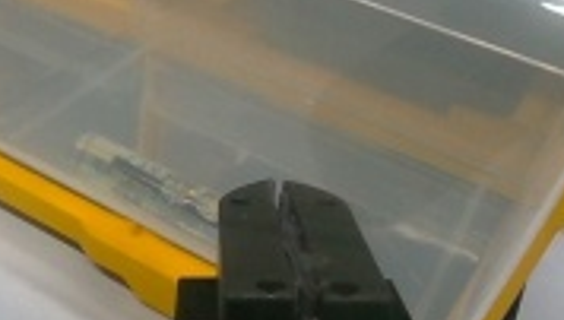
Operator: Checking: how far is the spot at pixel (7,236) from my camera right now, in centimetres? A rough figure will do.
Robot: It's roughly 28 centimetres from the lens.
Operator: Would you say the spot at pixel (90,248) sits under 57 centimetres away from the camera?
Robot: Yes.
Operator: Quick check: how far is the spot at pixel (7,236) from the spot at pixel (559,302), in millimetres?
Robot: About 246 millimetres.
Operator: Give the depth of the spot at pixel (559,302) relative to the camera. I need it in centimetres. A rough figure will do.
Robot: 32 centimetres, roughly.
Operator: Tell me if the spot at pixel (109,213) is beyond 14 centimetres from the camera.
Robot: Yes.
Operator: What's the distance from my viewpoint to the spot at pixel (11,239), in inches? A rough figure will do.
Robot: Its depth is about 11 inches.
